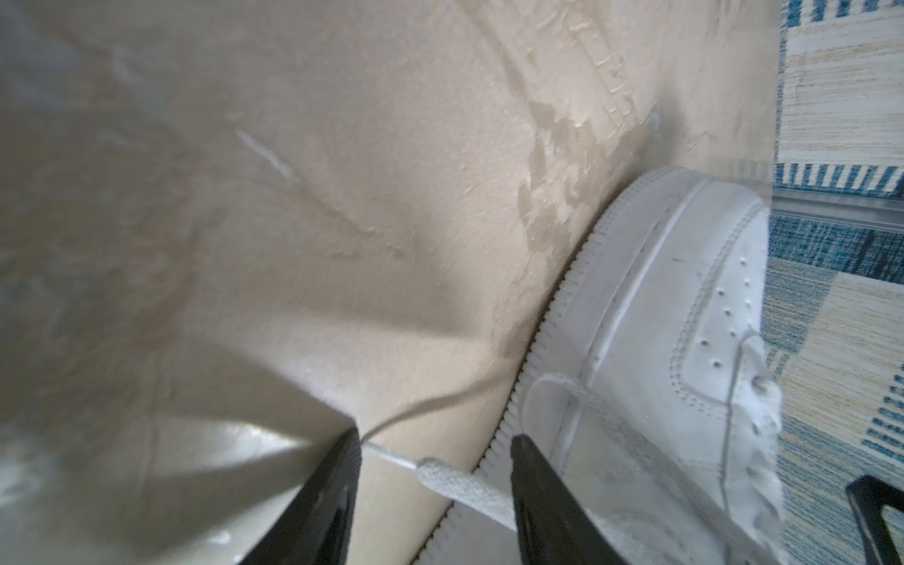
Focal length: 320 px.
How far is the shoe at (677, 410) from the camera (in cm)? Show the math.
Actual span ≈ 13.3 cm
Edges: (621, 535), (768, 211)
Apparent span = √((768 − 621)² + (535 − 211)²) = 356 px
Depth = focal length × actual span ÷ apparent span = 320 × 13.3 ÷ 356 = 12.0 cm
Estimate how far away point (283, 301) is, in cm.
7.1
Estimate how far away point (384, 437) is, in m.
0.105
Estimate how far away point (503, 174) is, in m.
0.102
